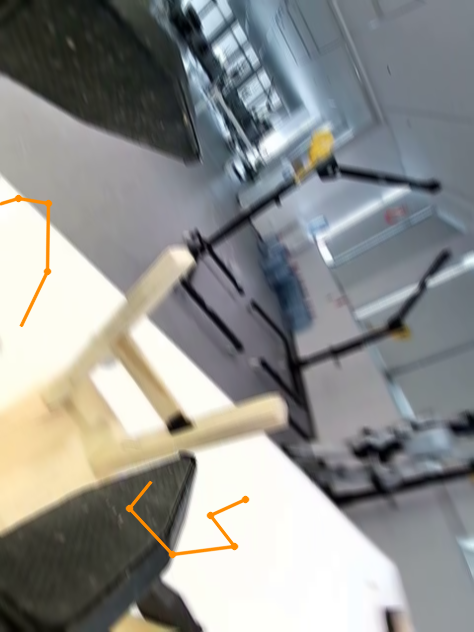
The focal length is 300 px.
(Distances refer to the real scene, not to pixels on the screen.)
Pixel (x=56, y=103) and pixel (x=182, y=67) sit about 1.2 in from each other.
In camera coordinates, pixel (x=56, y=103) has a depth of 2.7 in.
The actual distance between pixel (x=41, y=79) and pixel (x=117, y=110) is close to 0.7 in.
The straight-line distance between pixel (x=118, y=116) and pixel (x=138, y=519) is 3.8 in.
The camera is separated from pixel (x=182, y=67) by 2.7 in.
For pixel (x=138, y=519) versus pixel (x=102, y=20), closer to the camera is pixel (x=102, y=20).
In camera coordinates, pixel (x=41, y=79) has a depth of 2.4 in.
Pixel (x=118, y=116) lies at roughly 2.9 in from the camera.
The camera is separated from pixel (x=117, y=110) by 2.8 in.
